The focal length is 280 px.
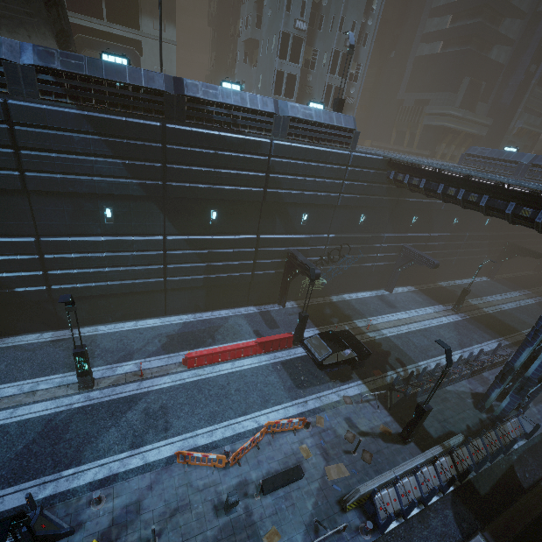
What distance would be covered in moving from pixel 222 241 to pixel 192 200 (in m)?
3.20

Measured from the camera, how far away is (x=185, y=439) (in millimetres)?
12283

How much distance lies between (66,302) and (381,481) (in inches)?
557

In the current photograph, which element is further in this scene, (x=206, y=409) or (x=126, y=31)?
(x=126, y=31)

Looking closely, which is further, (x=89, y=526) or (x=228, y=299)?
(x=228, y=299)

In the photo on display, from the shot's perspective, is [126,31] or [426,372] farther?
[126,31]

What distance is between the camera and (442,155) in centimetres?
4341

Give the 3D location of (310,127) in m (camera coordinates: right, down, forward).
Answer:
(2.45, -8.94, 17.44)

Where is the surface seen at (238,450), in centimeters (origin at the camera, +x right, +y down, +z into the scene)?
(-131, 724, 1130)

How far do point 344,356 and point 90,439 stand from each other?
13.1 meters

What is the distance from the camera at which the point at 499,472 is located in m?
13.9

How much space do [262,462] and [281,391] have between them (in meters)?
3.84

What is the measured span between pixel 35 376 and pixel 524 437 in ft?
83.8

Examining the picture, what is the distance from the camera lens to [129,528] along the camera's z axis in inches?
372

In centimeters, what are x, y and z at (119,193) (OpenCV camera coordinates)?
(-783, -398, 1443)

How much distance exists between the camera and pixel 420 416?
42.4 feet

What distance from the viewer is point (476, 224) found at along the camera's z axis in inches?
1172

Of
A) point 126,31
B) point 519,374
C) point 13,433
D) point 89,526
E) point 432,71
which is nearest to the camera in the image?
point 89,526

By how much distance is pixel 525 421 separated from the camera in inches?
639

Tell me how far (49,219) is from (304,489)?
55.8 feet

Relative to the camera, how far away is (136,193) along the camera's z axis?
14732mm

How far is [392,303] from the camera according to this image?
26029mm

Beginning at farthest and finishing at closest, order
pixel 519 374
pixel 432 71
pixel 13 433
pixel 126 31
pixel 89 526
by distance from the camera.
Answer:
pixel 432 71
pixel 126 31
pixel 519 374
pixel 13 433
pixel 89 526
